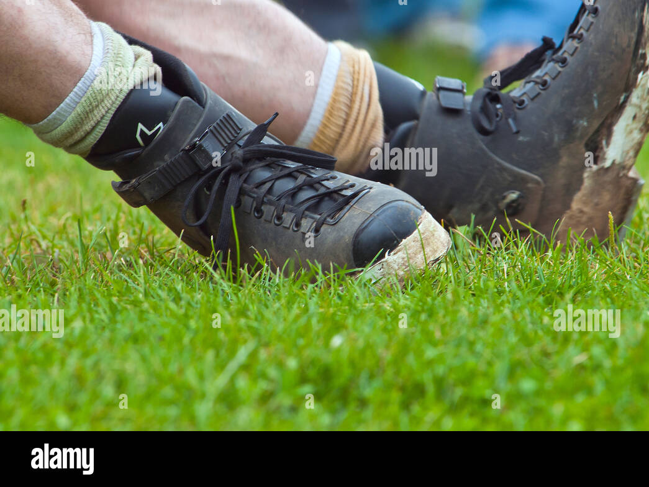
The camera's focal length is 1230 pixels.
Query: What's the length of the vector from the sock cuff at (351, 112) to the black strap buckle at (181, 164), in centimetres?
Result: 17.4 cm.
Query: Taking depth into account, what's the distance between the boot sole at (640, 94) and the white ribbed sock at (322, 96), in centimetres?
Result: 27.9 cm.
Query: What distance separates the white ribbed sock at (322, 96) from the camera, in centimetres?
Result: 109.4 cm.
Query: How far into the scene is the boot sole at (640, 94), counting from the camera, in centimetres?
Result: 106.2 cm.
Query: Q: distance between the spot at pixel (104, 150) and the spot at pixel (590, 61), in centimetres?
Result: 41.8 cm.
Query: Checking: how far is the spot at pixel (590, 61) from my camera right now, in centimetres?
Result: 106.9 cm.
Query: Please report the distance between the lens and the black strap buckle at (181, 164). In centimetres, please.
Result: 99.9 cm.
